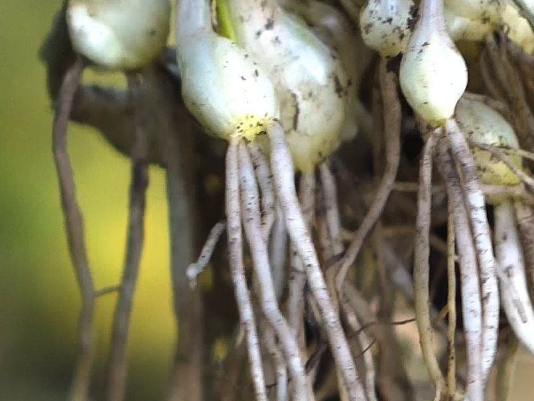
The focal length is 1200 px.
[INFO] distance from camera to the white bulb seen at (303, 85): 14 cm
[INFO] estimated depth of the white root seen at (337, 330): 14 cm
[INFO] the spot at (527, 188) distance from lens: 14 cm
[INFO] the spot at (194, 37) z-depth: 14 cm
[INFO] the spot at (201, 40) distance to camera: 14 cm
